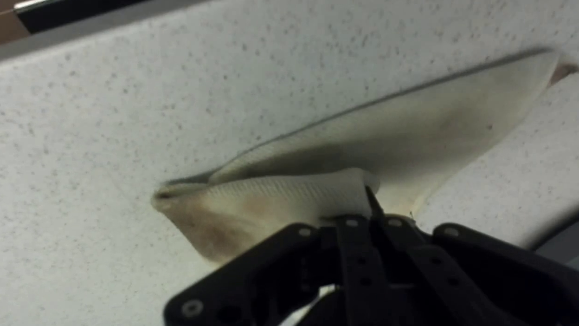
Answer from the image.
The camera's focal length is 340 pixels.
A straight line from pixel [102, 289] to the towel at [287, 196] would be 20.0 cm long.
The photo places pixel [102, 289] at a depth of 26.6 cm.
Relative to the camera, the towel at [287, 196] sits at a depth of 15.8 cm.
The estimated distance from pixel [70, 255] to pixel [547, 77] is 30.1 cm.
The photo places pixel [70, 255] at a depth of 23.1 cm.
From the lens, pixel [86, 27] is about 14.1 cm away.
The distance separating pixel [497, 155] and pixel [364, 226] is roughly 13.7 cm.
